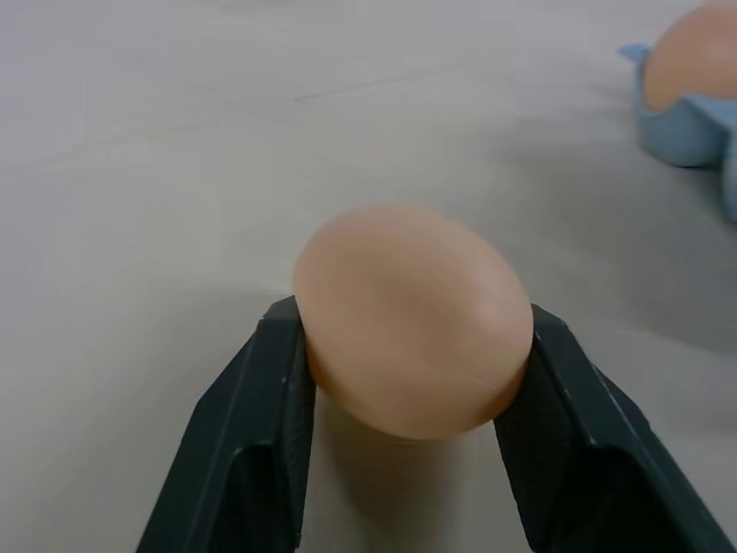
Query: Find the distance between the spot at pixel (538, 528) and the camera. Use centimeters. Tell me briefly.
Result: From where the picture was taken, the spot at pixel (538, 528) is about 6.8 cm away.
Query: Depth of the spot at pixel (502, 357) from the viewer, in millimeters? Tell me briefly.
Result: The depth of the spot at pixel (502, 357) is 70 mm.
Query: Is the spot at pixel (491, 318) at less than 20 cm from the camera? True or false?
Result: True.
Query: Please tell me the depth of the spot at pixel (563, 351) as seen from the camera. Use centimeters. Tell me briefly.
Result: From the viewpoint of this photo, the spot at pixel (563, 351) is 7.1 cm away.
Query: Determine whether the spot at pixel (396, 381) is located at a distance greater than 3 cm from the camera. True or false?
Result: True.
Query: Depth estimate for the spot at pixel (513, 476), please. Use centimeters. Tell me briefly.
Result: Seen from the camera, the spot at pixel (513, 476) lies at a depth of 8.0 cm.
